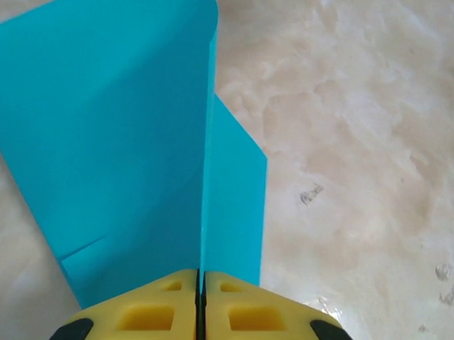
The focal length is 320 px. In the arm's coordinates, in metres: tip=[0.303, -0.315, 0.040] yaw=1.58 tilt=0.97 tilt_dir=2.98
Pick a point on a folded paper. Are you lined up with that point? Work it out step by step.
Folded paper: at (132, 133)
Going straight down, the gripper lands at: (183, 297)
Error right in the picture ~ -0.025 m
Error up in the picture ~ 0.062 m
Picture right, in the arm's axes = (cos(yaw), sin(yaw)) = (cos(1.58), sin(1.58)) = (-0.009, 1.000)
Picture up, in the arm's axes = (-sin(yaw), cos(yaw)) = (-1.000, -0.009)
Move = error right * picture right + error up * picture up = -0.025 * (-0.009, 1.000) + 0.062 * (-1.000, -0.009) = (-0.062, -0.026) m
Target = tip + move = (0.303, -0.315) + (-0.062, -0.026) = (0.241, -0.341) m
Distance to move = sqrt((-0.062)**2 + (-0.026)**2) = 0.067 m
Lined up (within 0.02 m)? 0.067 >= 0.02, so no
